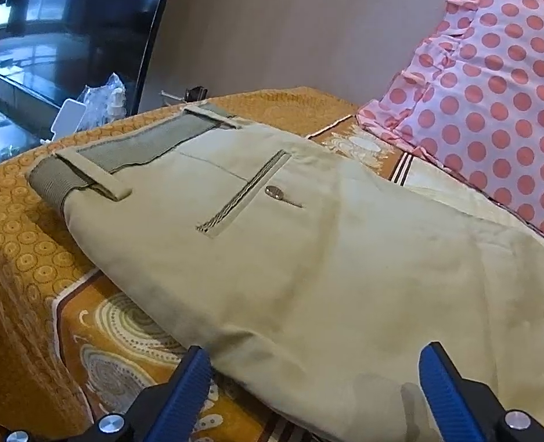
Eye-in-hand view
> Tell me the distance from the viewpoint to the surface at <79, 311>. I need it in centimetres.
Approx. 12.4 centimetres.
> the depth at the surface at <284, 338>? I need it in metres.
Approx. 0.125 metres.
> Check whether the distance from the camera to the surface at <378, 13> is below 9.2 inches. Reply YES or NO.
NO.
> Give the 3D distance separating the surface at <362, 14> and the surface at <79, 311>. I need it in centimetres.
Approx. 65.7 centimetres.
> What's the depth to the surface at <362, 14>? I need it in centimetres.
Approx. 57.1 centimetres.
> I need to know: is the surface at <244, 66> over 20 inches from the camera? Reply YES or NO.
YES.
